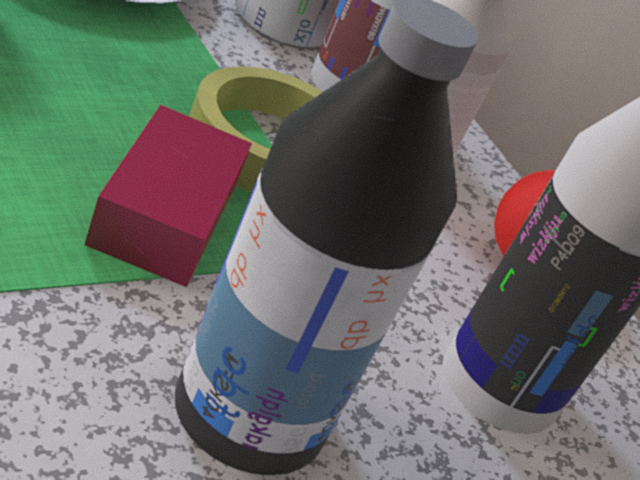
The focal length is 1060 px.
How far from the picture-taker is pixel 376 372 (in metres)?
0.50

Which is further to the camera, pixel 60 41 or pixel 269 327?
pixel 60 41

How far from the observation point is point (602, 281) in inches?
17.61

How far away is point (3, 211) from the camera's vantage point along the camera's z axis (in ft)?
1.62

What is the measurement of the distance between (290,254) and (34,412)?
0.13 metres

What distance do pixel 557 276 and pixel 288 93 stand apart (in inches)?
9.49

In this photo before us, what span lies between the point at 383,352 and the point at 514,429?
72 millimetres

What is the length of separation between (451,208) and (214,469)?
147 millimetres

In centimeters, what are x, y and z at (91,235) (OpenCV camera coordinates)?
(-10.7, -0.2, 49.3)

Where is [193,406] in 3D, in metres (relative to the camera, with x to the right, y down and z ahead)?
(-0.051, 0.067, 0.427)

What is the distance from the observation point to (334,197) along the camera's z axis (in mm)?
350

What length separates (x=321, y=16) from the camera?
0.71 meters

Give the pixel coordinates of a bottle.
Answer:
[328, 249]

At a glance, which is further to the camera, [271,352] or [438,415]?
[438,415]

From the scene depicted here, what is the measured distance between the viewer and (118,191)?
1.596 feet

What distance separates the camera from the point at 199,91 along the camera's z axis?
1.935 ft

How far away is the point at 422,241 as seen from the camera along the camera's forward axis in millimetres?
366

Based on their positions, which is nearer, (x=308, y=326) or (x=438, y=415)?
(x=308, y=326)
